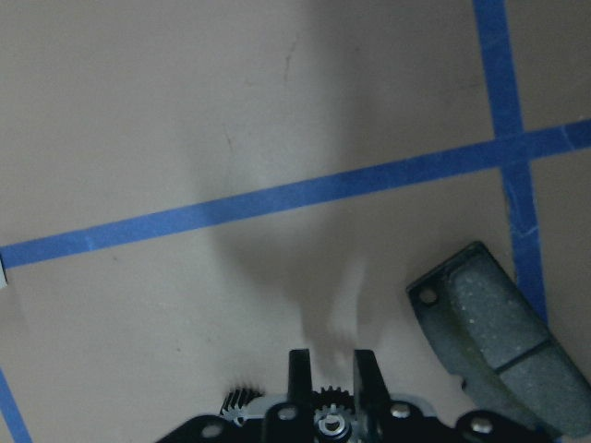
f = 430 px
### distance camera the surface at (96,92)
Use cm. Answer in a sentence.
Judging by eye, the surface at (96,92) is 15.4 cm from the camera.

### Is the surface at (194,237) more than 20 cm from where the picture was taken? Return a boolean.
False

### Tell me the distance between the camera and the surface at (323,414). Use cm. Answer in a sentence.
Measured from the camera, the surface at (323,414) is 15.2 cm away.

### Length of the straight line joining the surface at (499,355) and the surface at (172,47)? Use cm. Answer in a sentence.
The distance separating the surface at (499,355) and the surface at (172,47) is roughly 15.8 cm.

